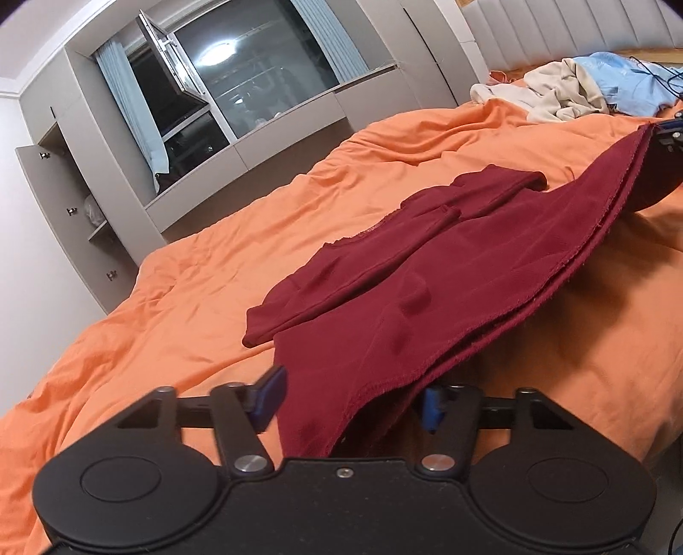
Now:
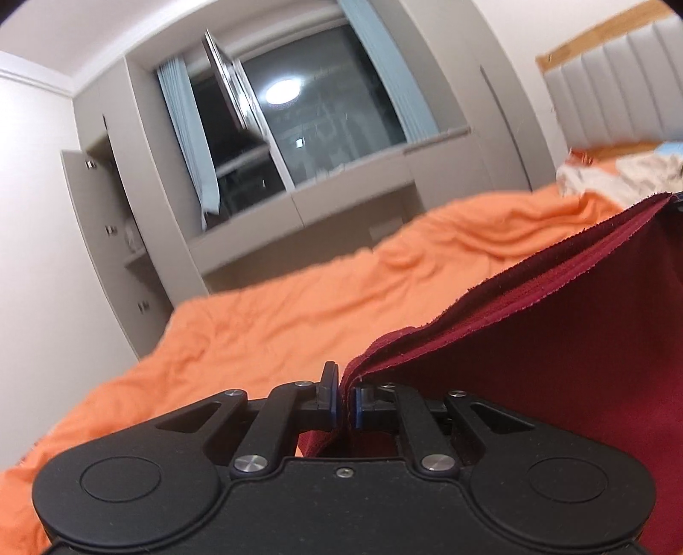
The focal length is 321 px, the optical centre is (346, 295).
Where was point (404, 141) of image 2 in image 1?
[336, 83]
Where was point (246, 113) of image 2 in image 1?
[185, 79]
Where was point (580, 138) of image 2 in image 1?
[500, 62]
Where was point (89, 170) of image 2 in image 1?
[44, 160]
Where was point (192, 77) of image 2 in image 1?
[130, 55]
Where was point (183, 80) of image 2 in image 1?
[121, 59]
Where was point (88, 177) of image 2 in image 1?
[44, 167]
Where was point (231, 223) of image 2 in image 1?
[181, 181]
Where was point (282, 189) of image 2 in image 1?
[226, 144]
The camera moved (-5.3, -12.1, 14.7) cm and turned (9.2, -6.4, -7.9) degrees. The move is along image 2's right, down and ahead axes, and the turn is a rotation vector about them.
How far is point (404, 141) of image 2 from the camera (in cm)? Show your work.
Match in image 1: (336, 83)
Lens distortion: too large to triangulate
Depth by eye: about 239.1 cm
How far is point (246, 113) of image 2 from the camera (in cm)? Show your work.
Match in image 1: (185, 79)
Lens distortion: too large to triangulate
Depth by eye: about 185.9 cm
